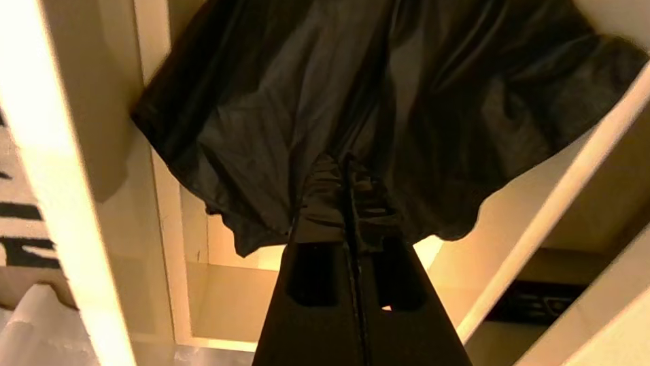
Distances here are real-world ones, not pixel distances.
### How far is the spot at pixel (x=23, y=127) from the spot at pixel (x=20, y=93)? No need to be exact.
1 centimeter

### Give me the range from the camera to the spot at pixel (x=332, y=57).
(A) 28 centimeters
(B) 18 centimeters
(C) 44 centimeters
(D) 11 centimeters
(B)

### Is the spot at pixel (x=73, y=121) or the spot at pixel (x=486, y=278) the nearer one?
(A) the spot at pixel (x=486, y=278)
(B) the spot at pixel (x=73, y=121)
(B)

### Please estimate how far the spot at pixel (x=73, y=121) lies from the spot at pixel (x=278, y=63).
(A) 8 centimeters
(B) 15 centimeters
(A)

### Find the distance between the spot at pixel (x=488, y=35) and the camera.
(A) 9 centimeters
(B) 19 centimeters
(B)

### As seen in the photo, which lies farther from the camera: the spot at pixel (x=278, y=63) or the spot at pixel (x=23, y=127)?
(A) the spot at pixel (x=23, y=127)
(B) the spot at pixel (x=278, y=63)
(B)

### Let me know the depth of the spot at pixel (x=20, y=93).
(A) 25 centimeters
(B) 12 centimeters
(B)

